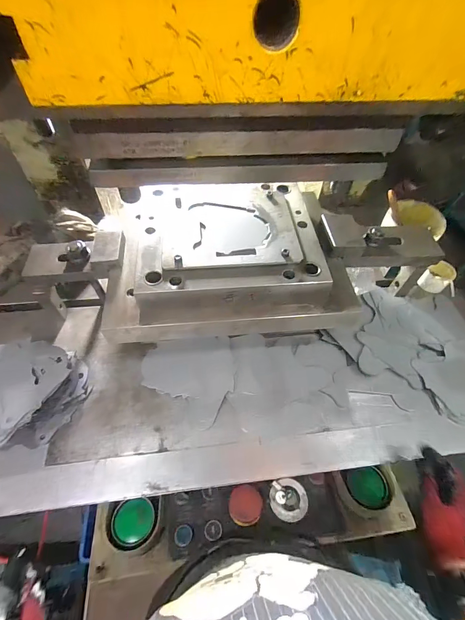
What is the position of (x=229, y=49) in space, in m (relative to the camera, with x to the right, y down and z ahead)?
(-0.001, -0.141, 0.168)

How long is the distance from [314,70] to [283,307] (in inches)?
14.69

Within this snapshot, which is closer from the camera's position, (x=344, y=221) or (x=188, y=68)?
(x=188, y=68)

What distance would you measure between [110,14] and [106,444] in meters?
0.57

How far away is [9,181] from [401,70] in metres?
1.31

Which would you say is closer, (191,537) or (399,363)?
(191,537)

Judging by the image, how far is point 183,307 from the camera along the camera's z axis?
50.6 centimetres

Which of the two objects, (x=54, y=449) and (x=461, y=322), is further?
(x=461, y=322)

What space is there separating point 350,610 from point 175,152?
411mm

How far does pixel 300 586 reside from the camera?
0.835ft

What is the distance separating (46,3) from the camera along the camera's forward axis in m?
0.15

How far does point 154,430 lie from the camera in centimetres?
55.1

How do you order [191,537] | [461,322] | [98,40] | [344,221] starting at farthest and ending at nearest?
[461,322] > [344,221] > [191,537] > [98,40]

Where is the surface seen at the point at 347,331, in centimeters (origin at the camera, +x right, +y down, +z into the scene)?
(24.5, 4.6, 65.8)

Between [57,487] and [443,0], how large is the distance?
0.68 m

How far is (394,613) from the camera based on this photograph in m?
0.22

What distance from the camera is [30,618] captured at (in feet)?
1.24

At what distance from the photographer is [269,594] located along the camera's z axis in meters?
0.25

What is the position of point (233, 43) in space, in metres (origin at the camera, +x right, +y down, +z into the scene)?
(0.001, -0.142, 0.166)

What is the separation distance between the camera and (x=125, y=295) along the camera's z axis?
540mm

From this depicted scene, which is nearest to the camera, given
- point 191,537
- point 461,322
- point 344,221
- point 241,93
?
point 241,93

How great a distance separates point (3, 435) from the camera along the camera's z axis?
0.48 m

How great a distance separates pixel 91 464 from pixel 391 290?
73.3 centimetres
